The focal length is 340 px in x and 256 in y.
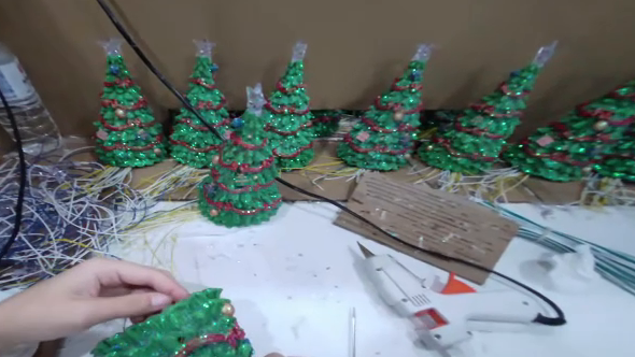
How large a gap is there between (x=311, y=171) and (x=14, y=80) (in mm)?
403

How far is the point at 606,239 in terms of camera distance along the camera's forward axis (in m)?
0.466

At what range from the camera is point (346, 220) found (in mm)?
409

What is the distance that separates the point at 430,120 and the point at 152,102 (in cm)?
44.0

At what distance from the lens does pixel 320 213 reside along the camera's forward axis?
1.409 feet

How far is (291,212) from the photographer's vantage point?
0.420 metres

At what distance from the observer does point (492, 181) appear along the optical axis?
53.3 centimetres

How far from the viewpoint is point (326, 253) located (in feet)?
1.206

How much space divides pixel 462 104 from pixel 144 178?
1.521ft

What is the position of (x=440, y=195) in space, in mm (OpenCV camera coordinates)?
(142, 32, 456)

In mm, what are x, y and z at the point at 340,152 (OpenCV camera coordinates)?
(29, -47, 528)

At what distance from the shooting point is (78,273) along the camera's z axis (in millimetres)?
181

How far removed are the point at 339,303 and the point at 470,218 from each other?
0.682ft

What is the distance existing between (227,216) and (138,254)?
110mm

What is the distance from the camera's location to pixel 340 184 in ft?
1.558

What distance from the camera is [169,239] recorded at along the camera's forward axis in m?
0.341

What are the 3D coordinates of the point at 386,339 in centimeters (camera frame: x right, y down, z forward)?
(5.9, 18.3, 28.8)
